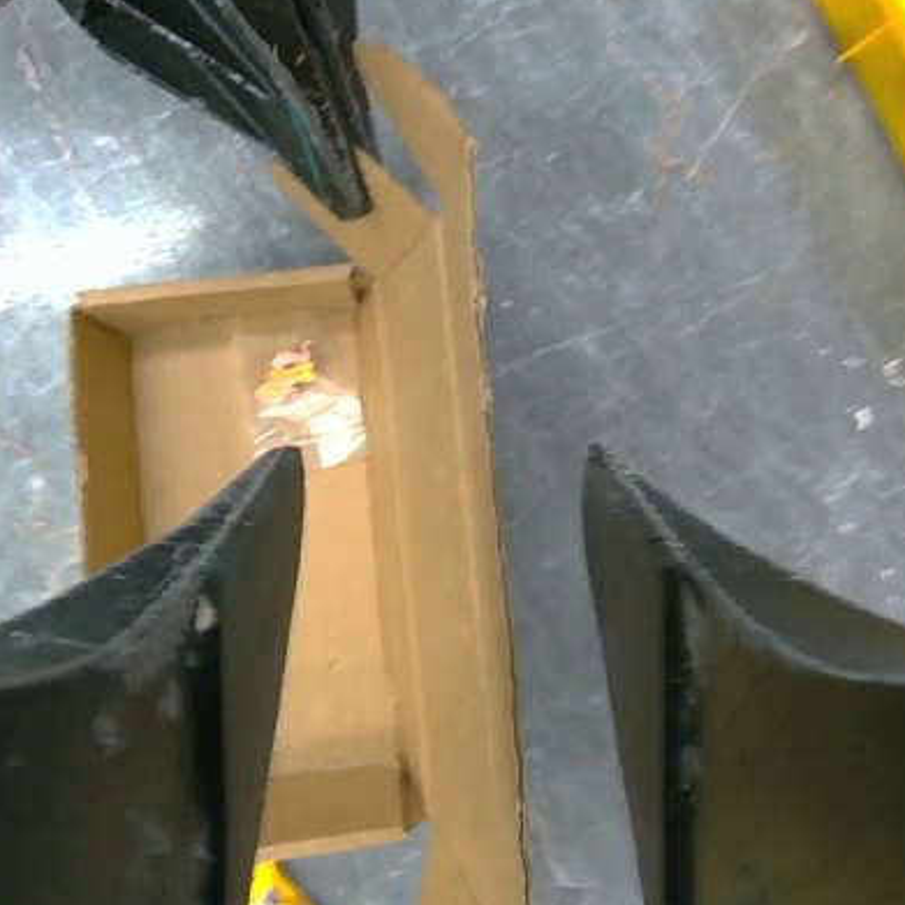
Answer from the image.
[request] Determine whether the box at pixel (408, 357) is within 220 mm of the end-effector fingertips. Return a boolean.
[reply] True
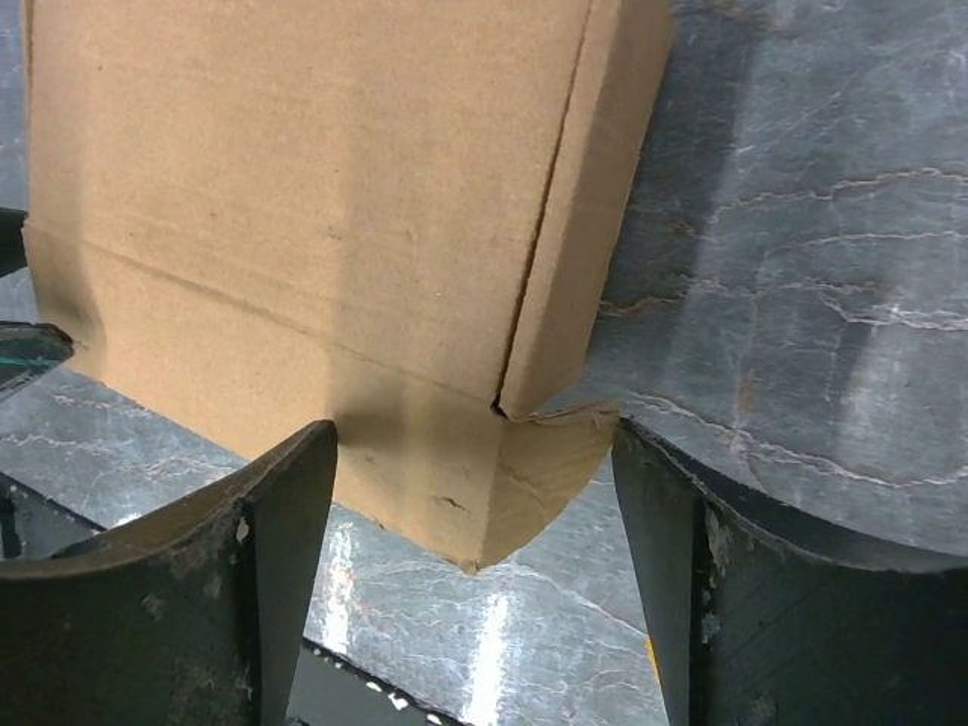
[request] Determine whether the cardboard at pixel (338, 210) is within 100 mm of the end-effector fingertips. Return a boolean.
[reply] True
